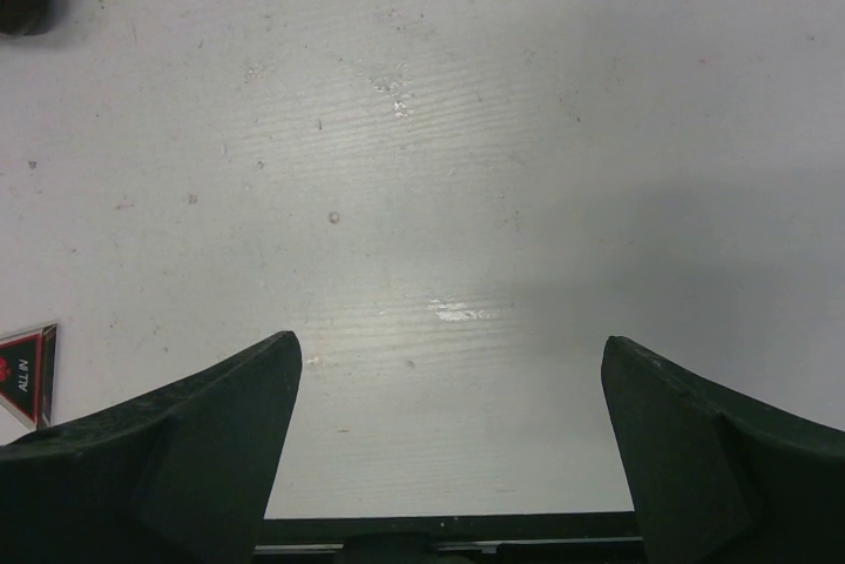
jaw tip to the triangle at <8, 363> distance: 302 millimeters
